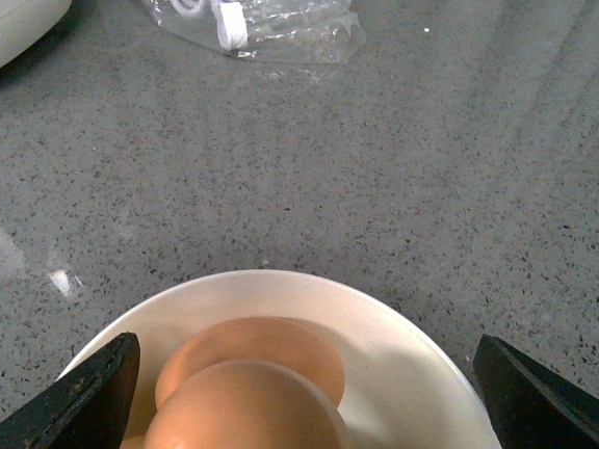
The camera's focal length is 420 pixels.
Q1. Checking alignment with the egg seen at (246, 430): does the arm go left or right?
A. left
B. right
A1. A.

